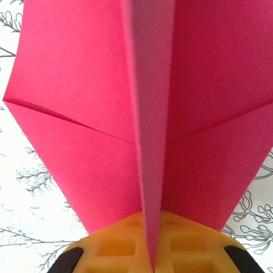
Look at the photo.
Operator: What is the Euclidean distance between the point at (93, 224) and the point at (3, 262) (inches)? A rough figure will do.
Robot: 2 inches
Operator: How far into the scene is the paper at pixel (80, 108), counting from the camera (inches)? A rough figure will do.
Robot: That's 3 inches.
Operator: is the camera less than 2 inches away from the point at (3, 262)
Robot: nope
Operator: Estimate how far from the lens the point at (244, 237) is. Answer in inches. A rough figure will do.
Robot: About 4 inches.
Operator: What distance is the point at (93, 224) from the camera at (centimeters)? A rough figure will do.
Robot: About 9 centimeters.
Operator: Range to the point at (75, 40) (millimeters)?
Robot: 73 millimeters or so.
